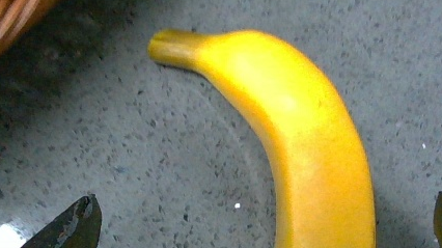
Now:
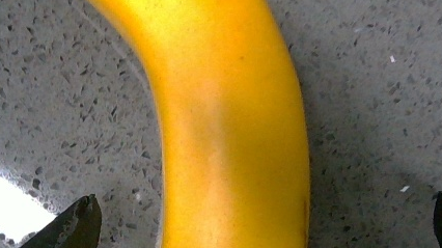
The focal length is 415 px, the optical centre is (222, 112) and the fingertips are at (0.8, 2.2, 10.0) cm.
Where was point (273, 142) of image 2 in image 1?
[354, 190]
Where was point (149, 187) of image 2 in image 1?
[259, 224]
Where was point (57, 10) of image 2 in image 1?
[202, 104]
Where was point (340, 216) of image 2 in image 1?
out of view
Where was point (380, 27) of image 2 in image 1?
[414, 123]
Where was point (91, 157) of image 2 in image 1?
[221, 201]
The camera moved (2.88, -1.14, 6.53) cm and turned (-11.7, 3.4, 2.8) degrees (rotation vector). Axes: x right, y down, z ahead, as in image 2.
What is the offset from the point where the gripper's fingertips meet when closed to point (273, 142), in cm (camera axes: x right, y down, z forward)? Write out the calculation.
In image 1: (354, 190)
Lens distortion: small
With the camera's turn undone = (354, 190) rotated by (11.7, -3.4, -2.8) degrees = (327, 98)
Shift in x = 327 - 273 = 54 px
Pixels from centre = 327 - 222 = 105 px
Depth = (focal length · move right - pixels from centre · move ahead) / shift = (415 · 2.88 - 105 · 6.53) / 54 = (1195.2 - 685.65) / 54 = 509.55 / 54 = 9.4 cm
Right of the camera = (x - centre x) · depth / focal length = (273 - 222) · 9.4 / 415 = 1.2 cm
Down from the camera = (y - centre y) · depth / focal length = (142 - 112) · 9.4 / 415 = 0.7 cm
Offset = (right, down, depth) - fingertips = (1.2, 0.7, 9.4) - (0.8, 2.2, 10.0) = (0.4, -1.5, -0.6) cm
Between the fingers? maybe
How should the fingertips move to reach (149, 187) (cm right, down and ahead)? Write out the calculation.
In image 1: (259, 224)
Lens distortion: small
With the camera's turn undone = (259, 224) rotated by (11.7, -3.4, -2.8) degrees = (237, 135)
Shift in x = 237 - 149 = 88 px
Pixels from centre = 237 - 222 = 15 px
Depth = (focal length · move right - pixels from centre · move ahead) / shift = (415 · 2.88 - 15 · 6.53) / 88 = (1195.2 - 97.95) / 88 = 1097.25 / 88 = 12.5 cm
Right of the camera = (x - centre x) · depth / focal length = (149 - 222) · 12.5 / 415 = -2.2 cm
Down from the camera = (y - centre y) · depth / focal length = (187 - 112) · 12.5 / 415 = 2.3 cm
Offset = (right, down, depth) - fingertips = (-2.2, 2.3, 12.5) - (0.8, 2.2, 10.0) = (-3.0, 0.1, 2.5) cm
Between the fingers? no
